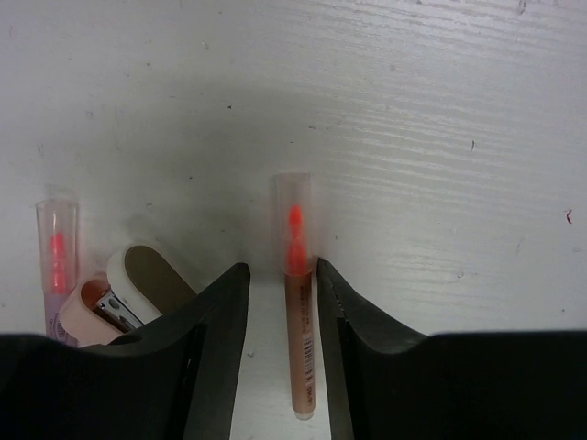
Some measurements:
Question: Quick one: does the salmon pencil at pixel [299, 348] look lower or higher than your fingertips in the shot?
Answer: Lower

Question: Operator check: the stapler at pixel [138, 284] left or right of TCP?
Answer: Left

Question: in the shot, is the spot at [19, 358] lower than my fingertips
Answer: Yes

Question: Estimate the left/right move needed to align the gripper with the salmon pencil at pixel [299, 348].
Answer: Right by 0.007 metres

